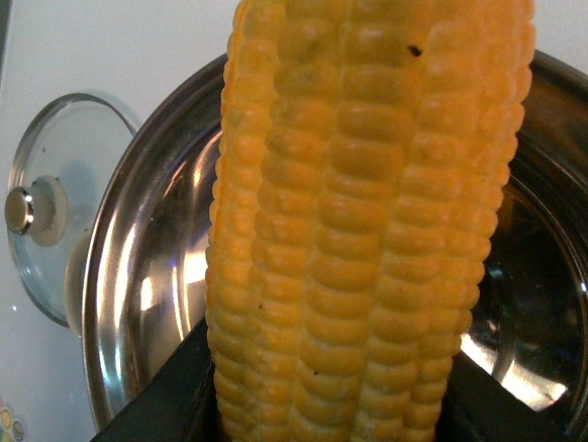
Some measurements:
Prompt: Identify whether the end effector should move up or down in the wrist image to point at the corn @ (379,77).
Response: Up.

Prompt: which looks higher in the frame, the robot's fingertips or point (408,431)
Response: The robot's fingertips.

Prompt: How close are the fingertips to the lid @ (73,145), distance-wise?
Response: 37.5 centimeters.

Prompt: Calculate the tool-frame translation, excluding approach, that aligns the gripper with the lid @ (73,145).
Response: Left by 21.2 centimeters and down by 7.3 centimeters.

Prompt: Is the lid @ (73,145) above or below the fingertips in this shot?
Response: Above.

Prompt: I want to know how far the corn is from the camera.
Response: 5.6 centimeters.

